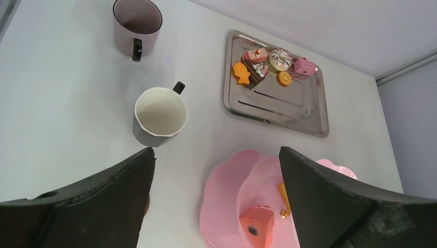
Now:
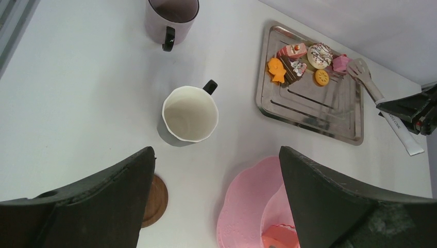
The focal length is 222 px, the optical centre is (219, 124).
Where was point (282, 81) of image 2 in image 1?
[247, 83]
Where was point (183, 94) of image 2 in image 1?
[154, 95]
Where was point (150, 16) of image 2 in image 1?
[118, 31]
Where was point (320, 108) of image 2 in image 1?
[286, 106]
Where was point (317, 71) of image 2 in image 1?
[279, 72]
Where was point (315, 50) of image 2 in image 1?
[275, 54]
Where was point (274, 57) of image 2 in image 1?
[239, 61]
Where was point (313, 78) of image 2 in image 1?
[277, 80]
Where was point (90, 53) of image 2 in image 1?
[63, 68]
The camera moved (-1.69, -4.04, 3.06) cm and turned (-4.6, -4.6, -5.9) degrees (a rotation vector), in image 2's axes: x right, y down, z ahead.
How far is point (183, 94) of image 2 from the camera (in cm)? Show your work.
In image 1: (154, 95)
Lens distortion: small
Without the rotation = (154, 95) rotated by (4.6, 4.6, 5.9) degrees = (176, 72)
Shift in y = 72 - 94 = -22 px
Pixels from centre = 72 - 124 = -52 px
Depth = (focal length · move down - pixels from centre · move ahead) / shift = (222 · (-4.04) - (-52) · 3.06) / (-22) = (-896.88 - (-159.12)) / (-22) = -737.76 / (-22) = 33.5 cm
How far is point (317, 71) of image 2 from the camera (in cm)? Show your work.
In image 1: (279, 72)
Lens distortion: small
Without the rotation = (279, 72) rotated by (4.6, 4.6, 5.9) degrees = (306, 59)
Shift in y = 59 - 71 = -12 px
Pixels from centre = 59 - 124 = -65 px
Depth = (focal length · move down - pixels from centre · move ahead) / shift = (222 · (-4.04) - (-65) · 3.06) / (-12) = (-896.88 - (-198.9)) / (-12) = -697.98 / (-12) = 58.2 cm
